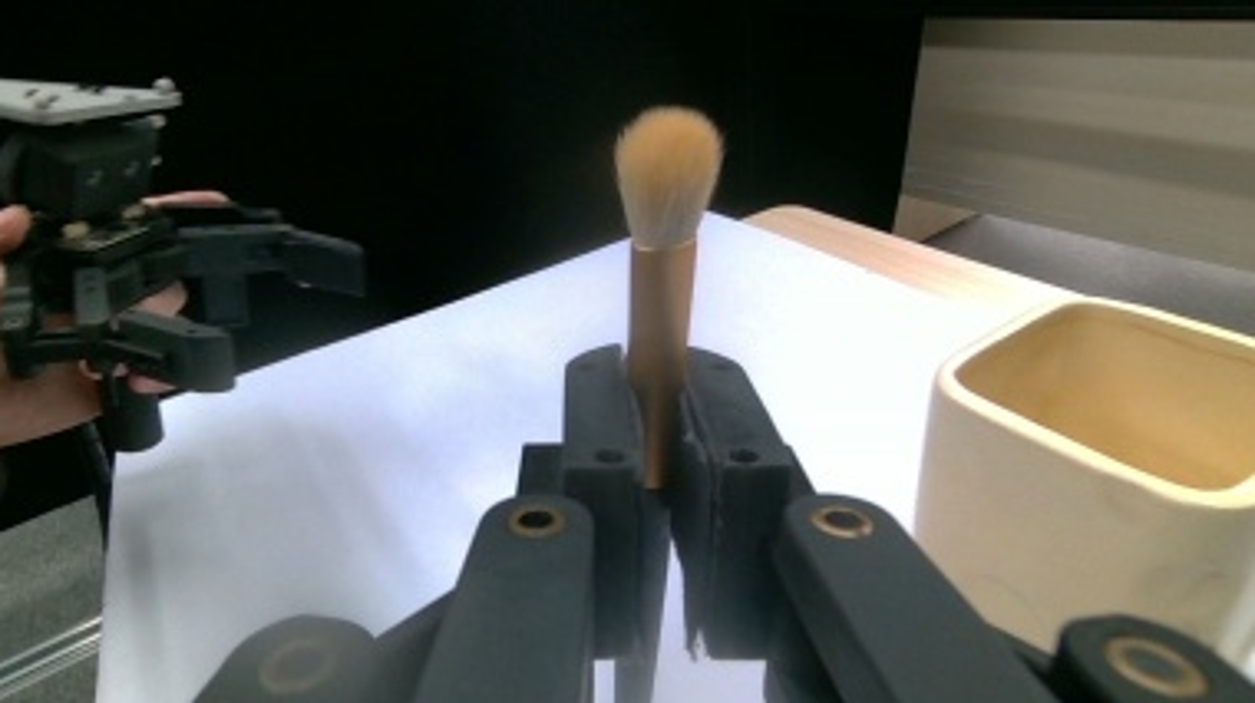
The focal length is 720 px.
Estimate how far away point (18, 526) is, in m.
1.47
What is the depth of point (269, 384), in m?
0.49
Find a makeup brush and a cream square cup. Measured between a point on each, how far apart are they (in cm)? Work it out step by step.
Makeup brush: at (668, 143), depth ≈ 8.2 cm
Cream square cup: at (1104, 470), depth ≈ 17.3 cm
Gap across the image ≈ 12.8 cm
Depth gap = 17.3 − 8.2 = 9.1 cm
Distance = √(gap across the image² + depth gap²) = √(12.8² + 9.1²) = 15.7 cm
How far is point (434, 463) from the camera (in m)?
0.39
